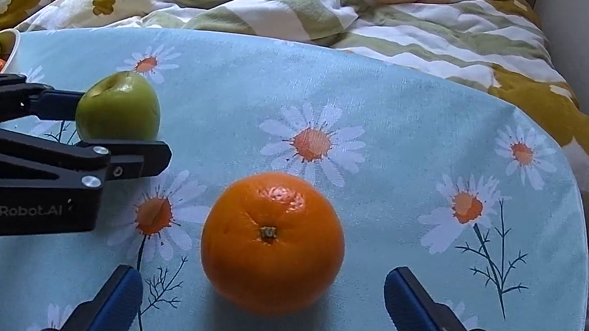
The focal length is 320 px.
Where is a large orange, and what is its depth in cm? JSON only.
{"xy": [273, 235], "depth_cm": 11.0}
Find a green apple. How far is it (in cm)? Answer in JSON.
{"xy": [120, 106], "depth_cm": 14.9}
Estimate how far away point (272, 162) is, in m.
0.177
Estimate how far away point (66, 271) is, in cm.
15.4
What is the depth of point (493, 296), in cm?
12.8
